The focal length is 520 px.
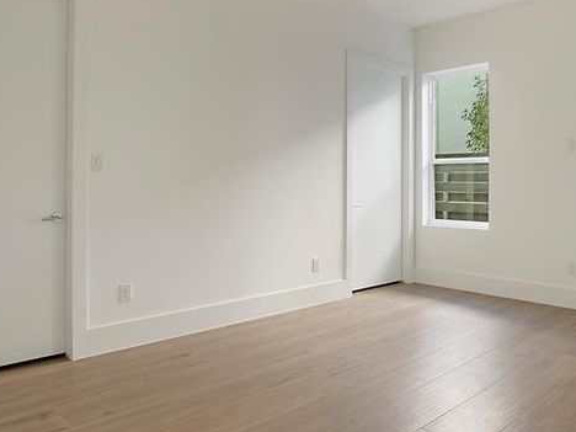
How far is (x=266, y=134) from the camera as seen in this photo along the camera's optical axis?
4493mm

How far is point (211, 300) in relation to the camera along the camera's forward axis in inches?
168

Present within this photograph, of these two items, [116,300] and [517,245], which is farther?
[517,245]

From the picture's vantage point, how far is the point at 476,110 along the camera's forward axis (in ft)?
17.2

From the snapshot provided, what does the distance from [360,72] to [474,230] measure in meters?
2.03

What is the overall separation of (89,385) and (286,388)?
1.11 m

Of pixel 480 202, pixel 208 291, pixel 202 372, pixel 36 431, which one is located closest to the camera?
pixel 36 431

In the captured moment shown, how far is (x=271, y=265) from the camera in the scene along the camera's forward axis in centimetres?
460

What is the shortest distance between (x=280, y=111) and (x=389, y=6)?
1647mm

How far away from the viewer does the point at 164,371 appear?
3.39 m

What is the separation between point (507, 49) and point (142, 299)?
396 cm

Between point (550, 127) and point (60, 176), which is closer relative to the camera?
point (60, 176)

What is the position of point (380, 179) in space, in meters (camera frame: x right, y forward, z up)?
(1.02, 5.48, 0.40)

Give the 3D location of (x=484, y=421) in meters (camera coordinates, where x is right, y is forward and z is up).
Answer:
(0.95, 2.42, -0.99)

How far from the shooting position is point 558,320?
158 inches

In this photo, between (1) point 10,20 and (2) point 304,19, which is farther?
(2) point 304,19

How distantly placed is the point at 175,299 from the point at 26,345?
930 mm

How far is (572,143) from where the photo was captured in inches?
169

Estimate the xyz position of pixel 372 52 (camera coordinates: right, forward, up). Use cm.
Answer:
(89, 521, 171)

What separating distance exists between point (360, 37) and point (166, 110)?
222cm

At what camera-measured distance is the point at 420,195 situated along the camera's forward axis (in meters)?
5.69

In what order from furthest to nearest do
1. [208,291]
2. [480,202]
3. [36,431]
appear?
[480,202] → [208,291] → [36,431]

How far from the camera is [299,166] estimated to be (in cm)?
473
